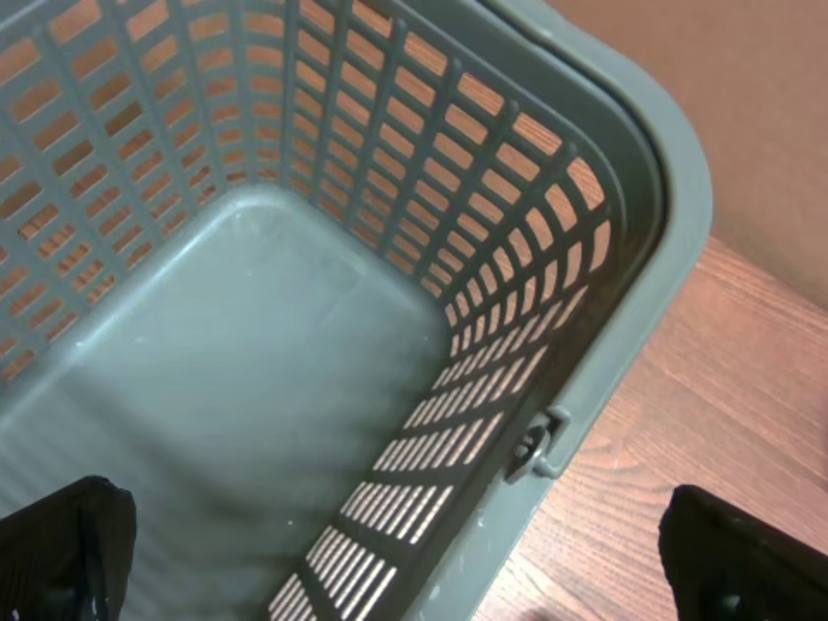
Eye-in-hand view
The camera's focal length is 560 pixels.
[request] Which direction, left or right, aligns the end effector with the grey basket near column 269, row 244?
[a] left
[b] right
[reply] [a]
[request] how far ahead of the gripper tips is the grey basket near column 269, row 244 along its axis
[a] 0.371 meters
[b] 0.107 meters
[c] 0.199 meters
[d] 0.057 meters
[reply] [a]
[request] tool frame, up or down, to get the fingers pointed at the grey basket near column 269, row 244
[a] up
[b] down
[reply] [b]
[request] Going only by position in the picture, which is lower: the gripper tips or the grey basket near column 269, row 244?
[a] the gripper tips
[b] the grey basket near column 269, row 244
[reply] [a]
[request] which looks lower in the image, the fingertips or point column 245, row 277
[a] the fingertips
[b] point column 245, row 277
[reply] [a]
